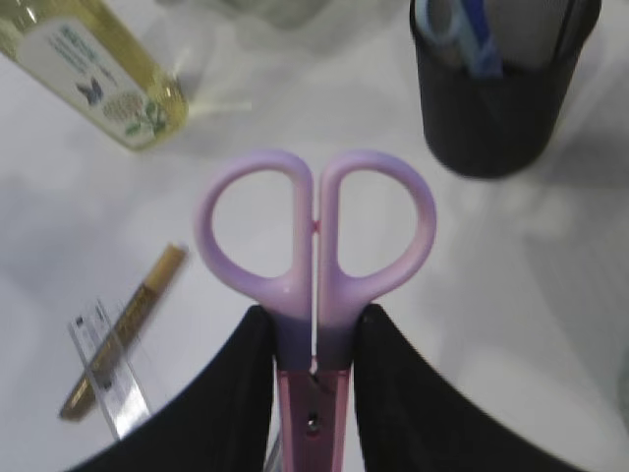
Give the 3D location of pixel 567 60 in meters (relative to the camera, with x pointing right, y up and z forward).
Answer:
(0.107, 0.067, 0.207)

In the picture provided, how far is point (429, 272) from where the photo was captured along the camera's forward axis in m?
0.30

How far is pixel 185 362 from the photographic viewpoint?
12.63 inches

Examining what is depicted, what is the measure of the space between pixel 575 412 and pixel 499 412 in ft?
0.12

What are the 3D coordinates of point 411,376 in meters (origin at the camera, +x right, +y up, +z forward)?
(0.017, -0.028, 0.085)

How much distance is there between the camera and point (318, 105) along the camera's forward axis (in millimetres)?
356

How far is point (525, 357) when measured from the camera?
0.27 m

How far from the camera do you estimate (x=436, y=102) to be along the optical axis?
0.827 feet

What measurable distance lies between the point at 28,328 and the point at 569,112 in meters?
0.41

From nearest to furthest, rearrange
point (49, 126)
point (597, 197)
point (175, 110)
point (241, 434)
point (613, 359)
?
point (241, 434), point (613, 359), point (597, 197), point (175, 110), point (49, 126)

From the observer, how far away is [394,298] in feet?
0.97

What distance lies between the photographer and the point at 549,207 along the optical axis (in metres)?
0.29

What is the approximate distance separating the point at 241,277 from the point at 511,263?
0.711 ft

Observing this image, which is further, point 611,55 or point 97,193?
point 97,193

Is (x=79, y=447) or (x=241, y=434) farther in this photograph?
(x=79, y=447)

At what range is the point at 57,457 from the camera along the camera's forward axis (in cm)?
32.3

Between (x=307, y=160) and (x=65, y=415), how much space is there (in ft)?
0.77

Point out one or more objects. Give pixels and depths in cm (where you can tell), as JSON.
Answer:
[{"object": "scissors", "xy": [314, 236]}, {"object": "pen holder", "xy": [491, 108], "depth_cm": 22.8}]
